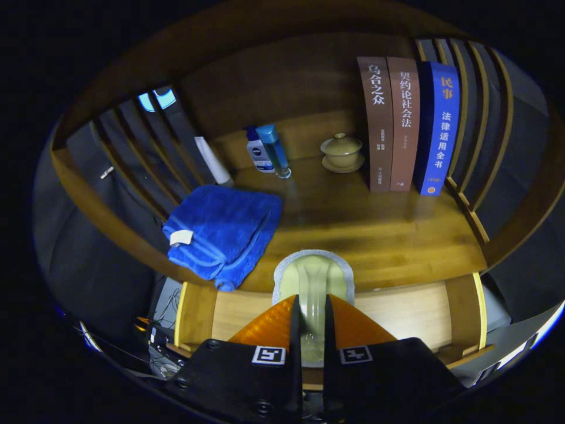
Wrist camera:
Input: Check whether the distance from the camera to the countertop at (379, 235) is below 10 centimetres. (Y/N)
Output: N
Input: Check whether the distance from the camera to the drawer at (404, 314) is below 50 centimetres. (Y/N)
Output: Y
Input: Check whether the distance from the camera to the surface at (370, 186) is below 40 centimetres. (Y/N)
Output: Y
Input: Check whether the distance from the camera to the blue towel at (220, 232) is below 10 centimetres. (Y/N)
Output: N
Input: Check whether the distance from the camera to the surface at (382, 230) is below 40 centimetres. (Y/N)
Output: Y
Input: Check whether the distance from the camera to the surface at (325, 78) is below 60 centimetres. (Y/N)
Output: Y
